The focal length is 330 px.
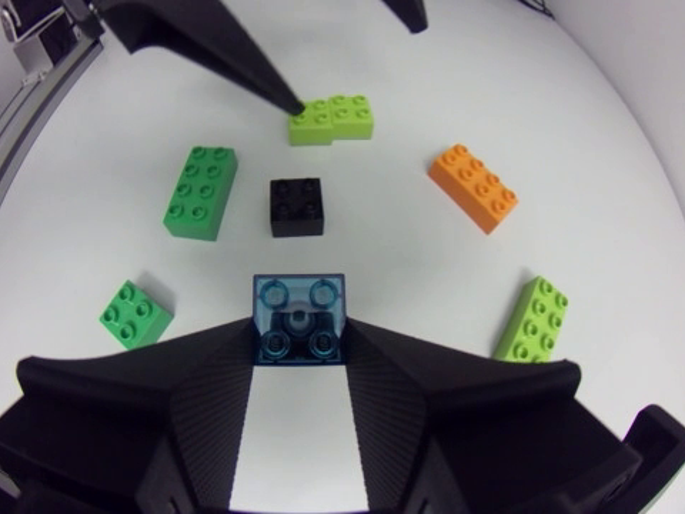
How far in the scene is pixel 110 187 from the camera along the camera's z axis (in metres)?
0.203

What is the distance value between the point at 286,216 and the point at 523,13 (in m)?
0.710

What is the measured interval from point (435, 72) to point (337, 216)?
0.216m

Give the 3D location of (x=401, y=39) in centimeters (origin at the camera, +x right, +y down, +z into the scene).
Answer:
(7.8, -25.6, 32.1)

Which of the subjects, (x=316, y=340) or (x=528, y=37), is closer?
(x=316, y=340)

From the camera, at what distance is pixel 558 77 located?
34.6cm

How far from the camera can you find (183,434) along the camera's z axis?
40mm

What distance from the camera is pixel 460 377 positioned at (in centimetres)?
4.7

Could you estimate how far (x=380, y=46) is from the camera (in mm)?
308

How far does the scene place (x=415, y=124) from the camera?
10.03 inches

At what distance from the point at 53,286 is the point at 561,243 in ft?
1.289

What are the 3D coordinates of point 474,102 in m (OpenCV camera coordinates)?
(0.137, -0.151, 0.281)

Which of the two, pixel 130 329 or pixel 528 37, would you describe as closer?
pixel 130 329

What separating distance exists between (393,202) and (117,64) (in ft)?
1.213

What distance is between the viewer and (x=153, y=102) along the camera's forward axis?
0.246 metres

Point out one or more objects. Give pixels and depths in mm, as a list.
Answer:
- blue brick (297, 317): 104 mm

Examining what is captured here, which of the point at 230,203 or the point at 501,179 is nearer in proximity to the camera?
the point at 230,203

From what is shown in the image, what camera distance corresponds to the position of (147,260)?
0.604 ft
